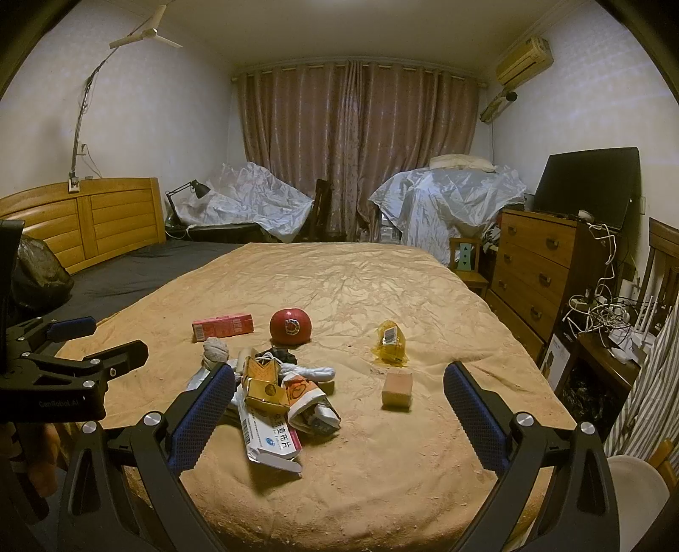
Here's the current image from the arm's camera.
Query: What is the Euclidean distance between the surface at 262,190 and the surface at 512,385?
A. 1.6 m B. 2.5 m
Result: B.
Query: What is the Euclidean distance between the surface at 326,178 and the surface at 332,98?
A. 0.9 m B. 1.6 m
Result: A.
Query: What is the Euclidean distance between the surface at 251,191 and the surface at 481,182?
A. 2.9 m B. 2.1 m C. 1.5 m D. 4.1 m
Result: B.
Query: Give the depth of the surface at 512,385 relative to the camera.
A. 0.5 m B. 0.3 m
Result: B.
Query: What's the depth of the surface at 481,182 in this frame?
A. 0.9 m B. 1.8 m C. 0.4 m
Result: B.
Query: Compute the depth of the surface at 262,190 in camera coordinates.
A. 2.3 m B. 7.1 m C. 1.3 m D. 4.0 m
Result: A.
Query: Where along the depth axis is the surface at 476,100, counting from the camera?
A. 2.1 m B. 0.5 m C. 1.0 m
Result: A.
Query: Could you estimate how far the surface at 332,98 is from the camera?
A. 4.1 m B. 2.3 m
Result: B.
